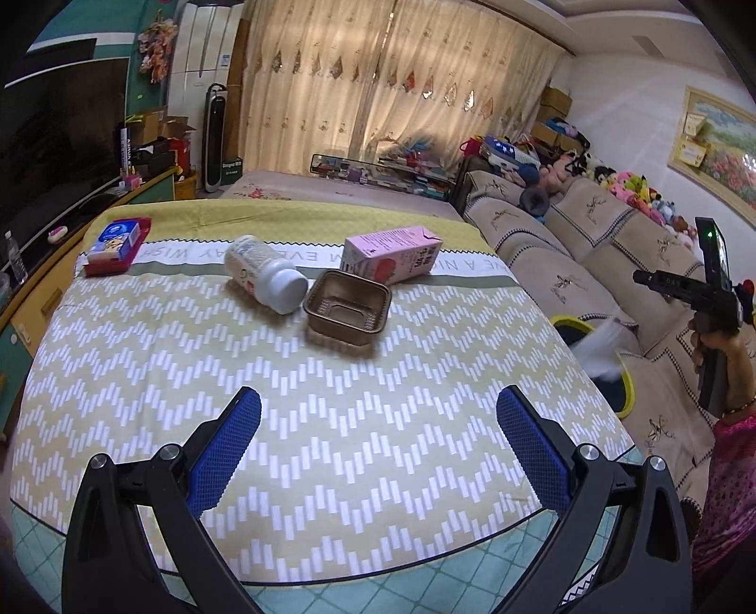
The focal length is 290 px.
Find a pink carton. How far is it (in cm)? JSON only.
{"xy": [392, 255], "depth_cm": 30.1}
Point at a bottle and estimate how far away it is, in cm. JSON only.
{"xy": [265, 274], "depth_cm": 24.9}
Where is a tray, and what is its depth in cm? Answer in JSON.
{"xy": [347, 307], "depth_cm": 28.9}
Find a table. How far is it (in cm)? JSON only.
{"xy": [331, 425], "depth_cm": 19.8}
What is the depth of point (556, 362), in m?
0.31
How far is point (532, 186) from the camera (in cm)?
199.8
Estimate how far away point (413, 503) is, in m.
0.17
